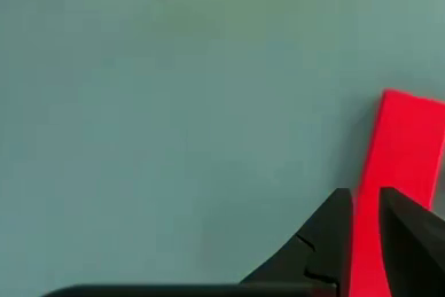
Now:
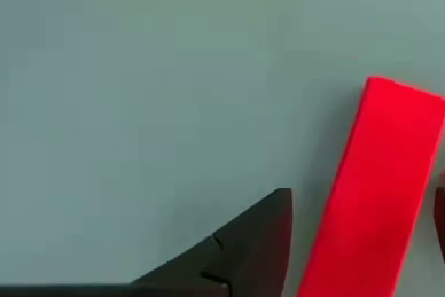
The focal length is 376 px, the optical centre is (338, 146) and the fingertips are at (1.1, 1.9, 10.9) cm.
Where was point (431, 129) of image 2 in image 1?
[438, 131]
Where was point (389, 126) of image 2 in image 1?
[405, 131]
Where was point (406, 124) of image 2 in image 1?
[419, 128]
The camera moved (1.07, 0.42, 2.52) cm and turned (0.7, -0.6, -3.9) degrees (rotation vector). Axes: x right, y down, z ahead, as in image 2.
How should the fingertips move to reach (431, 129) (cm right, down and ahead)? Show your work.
Match in image 1: (438, 131)
Lens distortion: small
With the camera's turn undone = (438, 131) rotated by (-0.7, 0.6, 3.9) degrees = (443, 143)
Parallax in y = 143 - 129 = 14 px
Pixels from centre = 143 - 146 = -3 px
Depth = (focal length · move down - pixels from centre · move ahead) / parallax = (376 · 0.42 - (-3) · 2.52) / 14 = (157.92 - (-7.56)) / 14 = 165.48 / 14 = 11.8 cm
Right of the camera = (x - centre x) · depth / focal length = (431 - 338) · 11.8 / 376 = 2.9 cm
Down from the camera = (y - centre y) · depth / focal length = (129 - 146) · 11.8 / 376 = -0.5 cm
Offset = (right, down, depth) - fingertips = (2.9, -0.5, 11.8) - (1.1, 1.9, 10.9) = (1.8, -2.4, 0.9) cm
Would the fingertips close on that exact spot? no
